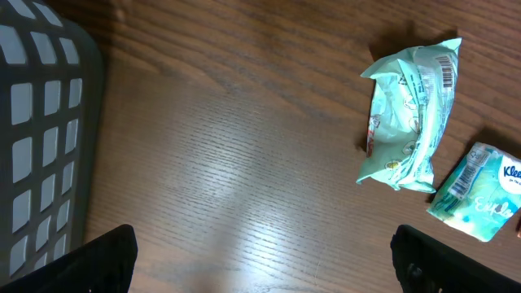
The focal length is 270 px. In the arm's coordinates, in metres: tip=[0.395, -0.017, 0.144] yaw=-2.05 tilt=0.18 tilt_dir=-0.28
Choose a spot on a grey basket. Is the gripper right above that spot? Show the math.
Grey basket: pixel (41, 129)
Where the gripper would land: (268, 138)
Offset right in the picture ≈ -0.139 m
Offset up in the picture ≈ 0.025 m
Picture right, in the arm's axes = (cos(yaw), sin(yaw)) = (cos(-2.05), sin(-2.05)) = (-0.461, -0.887)
Picture up, in the arm's axes = (-sin(yaw), cos(yaw)) = (0.887, -0.461)
Move = offset right · picture right + offset up · picture up = -0.139 · (-0.461, -0.887) + 0.025 · (0.887, -0.461) = (0.086, 0.112) m
New position = tip + move = (0.395, -0.017) + (0.086, 0.112) = (0.481, 0.095) m
Distance to move = √(0.086² + 0.112²) = 0.141 m
Lined up (within 0.02 m)? 0.141 ≥ 0.02, so no
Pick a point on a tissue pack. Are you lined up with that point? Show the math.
Tissue pack: pixel (478, 194)
Where the gripper would land: (268, 138)
Offset right in the picture ≈ 0.172 m
Offset up in the picture ≈ -0.034 m
Picture right, in the arm's axes = (cos(yaw), sin(yaw)) = (cos(-2.05), sin(-2.05)) = (-0.461, -0.887)
Picture up, in the arm's axes = (-sin(yaw), cos(yaw)) = (0.887, -0.461)
Move = offset right · picture right + offset up · picture up = 0.172 · (-0.461, -0.887) + (-0.034) · (0.887, -0.461) = (-0.109, -0.137) m
New position = tip + move = (0.395, -0.017) + (-0.109, -0.137) = (0.286, -0.154) m
Distance to move = √((-0.109)² + (-0.137)²) = 0.175 m
Lined up (within 0.02 m)? 0.175 ≥ 0.02, so no
